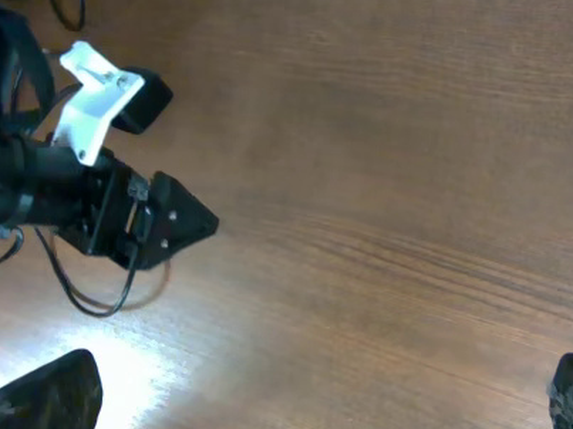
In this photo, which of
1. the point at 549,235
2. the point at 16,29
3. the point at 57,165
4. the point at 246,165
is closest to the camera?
the point at 16,29

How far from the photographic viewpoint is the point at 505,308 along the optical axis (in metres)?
0.378

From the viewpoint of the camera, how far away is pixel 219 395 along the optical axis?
48.0cm

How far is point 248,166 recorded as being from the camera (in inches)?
19.29

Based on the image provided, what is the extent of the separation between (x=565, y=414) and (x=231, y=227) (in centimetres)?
42.1

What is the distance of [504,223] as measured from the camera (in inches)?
15.13

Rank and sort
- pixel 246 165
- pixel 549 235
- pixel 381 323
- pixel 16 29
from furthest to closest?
pixel 246 165 > pixel 381 323 > pixel 549 235 > pixel 16 29

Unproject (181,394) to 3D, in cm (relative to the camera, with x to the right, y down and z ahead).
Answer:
(-11.0, 19.1, 49.8)

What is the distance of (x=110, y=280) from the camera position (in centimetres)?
54.9

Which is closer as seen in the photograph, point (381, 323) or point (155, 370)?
point (381, 323)

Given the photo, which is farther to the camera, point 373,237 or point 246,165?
point 246,165

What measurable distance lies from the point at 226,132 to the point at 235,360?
23.9 centimetres

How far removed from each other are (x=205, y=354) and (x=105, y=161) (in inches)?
9.88

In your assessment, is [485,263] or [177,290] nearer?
[485,263]

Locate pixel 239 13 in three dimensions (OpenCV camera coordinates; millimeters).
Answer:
(-50, -220, 511)

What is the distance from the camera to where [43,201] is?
0.969 feet

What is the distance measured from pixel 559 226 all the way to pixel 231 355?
1.096 feet

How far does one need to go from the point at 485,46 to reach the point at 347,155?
160mm

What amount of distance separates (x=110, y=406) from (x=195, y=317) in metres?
0.152

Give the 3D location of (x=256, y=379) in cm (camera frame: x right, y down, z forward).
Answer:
(-2.9, 16.6, 46.5)

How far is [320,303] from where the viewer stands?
44.5 cm

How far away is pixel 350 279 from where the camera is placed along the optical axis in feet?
1.428

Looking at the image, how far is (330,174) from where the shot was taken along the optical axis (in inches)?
17.81
